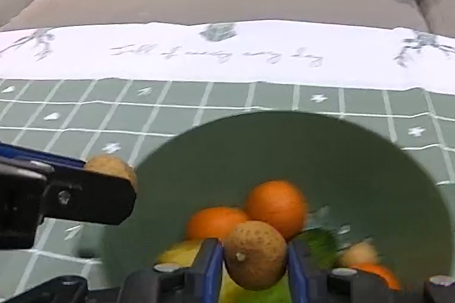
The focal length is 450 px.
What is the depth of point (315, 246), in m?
0.271
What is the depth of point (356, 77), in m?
0.495
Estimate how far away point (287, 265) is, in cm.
15.0
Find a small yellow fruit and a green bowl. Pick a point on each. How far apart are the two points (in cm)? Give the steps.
Small yellow fruit: at (255, 249), depth ≈ 14.8 cm
Green bowl: at (361, 187), depth ≈ 30.8 cm
Difference in the image plane ≈ 7.3 cm
Depth difference = 30.8 - 14.8 = 16.0 cm
Distance = sqrt(difference in the image plane^2 + depth difference^2) = sqrt(7.3^2 + 16.0^2) = 17.6 cm
